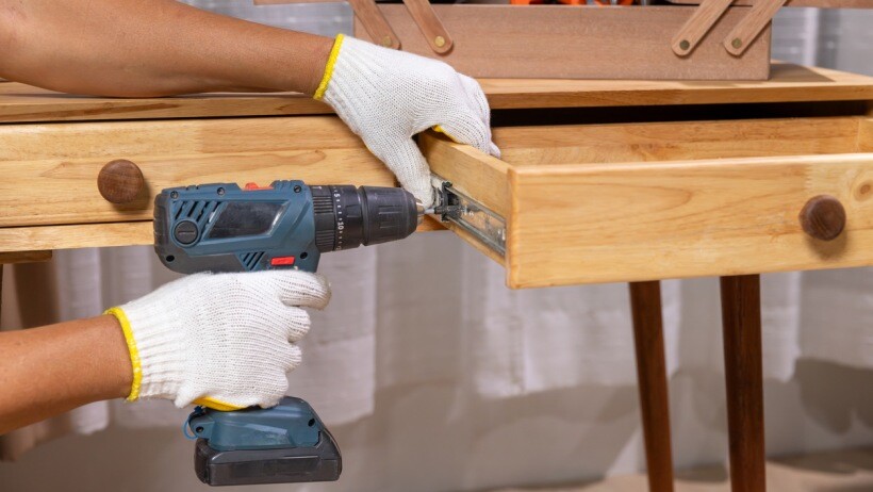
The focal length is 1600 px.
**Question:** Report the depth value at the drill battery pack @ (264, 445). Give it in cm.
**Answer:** 116.5 cm

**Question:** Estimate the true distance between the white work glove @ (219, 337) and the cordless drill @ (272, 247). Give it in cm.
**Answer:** 7.4 cm

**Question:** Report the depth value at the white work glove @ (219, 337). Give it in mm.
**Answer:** 1141 mm

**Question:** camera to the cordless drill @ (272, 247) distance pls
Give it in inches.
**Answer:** 45.4 in

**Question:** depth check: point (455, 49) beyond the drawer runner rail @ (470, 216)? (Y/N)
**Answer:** Y

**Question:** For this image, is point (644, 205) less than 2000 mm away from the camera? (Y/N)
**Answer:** Y

